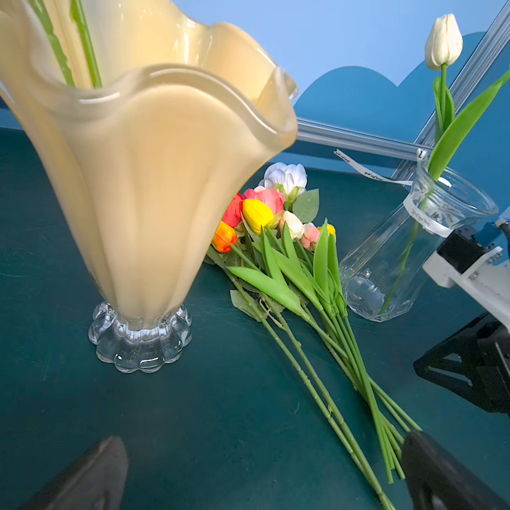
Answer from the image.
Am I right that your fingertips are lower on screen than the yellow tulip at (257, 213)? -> Yes
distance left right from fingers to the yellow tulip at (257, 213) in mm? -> 9 millimeters to the left
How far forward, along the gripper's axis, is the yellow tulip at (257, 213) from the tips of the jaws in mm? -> Approx. 279 millimeters
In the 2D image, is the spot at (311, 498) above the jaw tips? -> No
